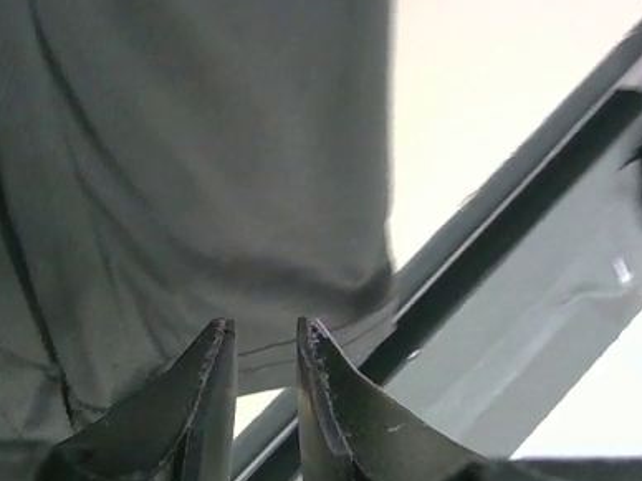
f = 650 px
Taking depth into account, the black cloth at (55,103) and point (303,230) are 86 millimeters apart.
A straight line from point (366,433) to the metal rail at (550,235) would be 216 millimeters long.
The depth of the black cloth at (55,103) is 144 millimeters.
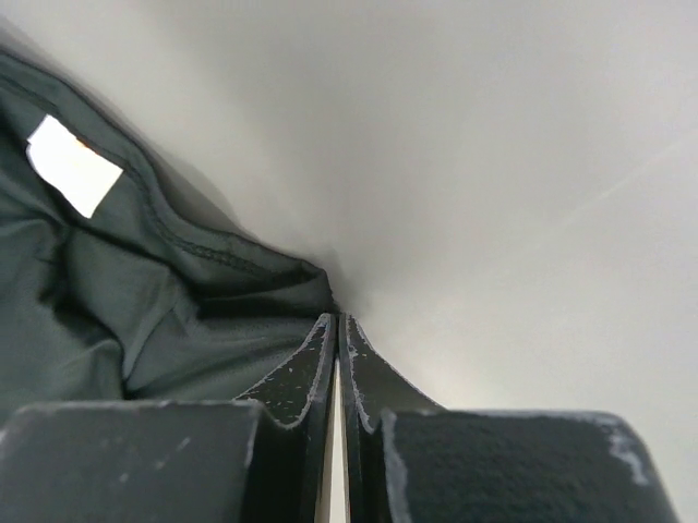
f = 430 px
Taking depth into account, point (644,69) and point (223,394) are 183 millimeters apart.
A straight line from the label at (74,166) to point (255,500) would be 165 millimeters long.
The depth of the label at (74,166) is 156 millimeters.
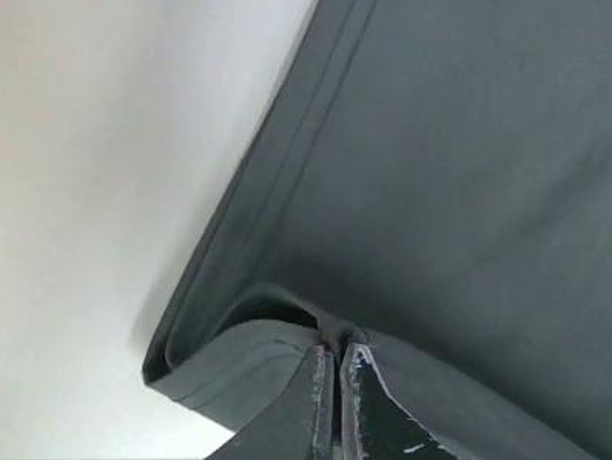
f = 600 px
Taking depth into account, point (205,286) and point (537,311) are 129 millimeters apart.
A straight line from point (90,71) to point (302,108) would be 67 millimeters long.
The depth of point (381,235) is 215 millimeters.
